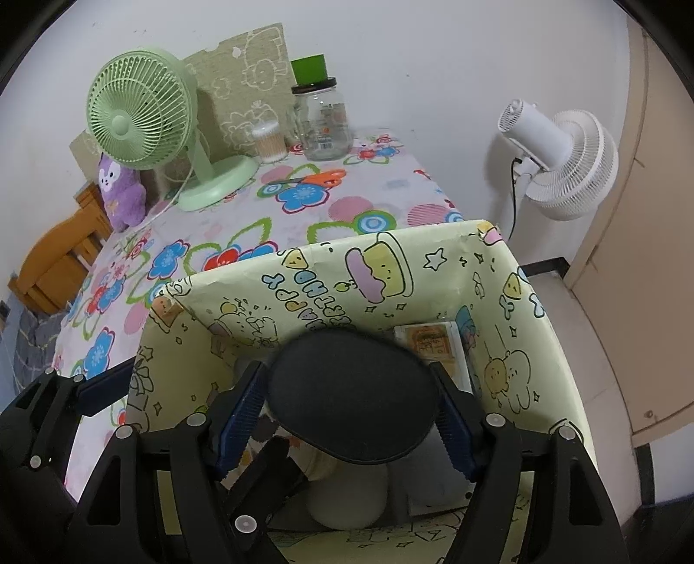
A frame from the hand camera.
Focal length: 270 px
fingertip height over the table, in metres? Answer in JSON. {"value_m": 0.061}
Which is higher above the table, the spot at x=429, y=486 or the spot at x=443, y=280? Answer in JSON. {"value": "spot at x=443, y=280"}
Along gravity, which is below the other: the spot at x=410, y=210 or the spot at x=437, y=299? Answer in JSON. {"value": "spot at x=410, y=210"}
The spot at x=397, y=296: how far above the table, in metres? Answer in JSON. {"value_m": 0.059}
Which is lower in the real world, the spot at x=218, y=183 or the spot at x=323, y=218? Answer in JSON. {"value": "spot at x=323, y=218"}
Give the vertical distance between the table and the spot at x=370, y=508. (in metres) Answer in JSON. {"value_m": 0.022}
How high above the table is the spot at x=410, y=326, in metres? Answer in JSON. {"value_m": 0.031}
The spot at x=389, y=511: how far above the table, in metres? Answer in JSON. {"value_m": 0.022}
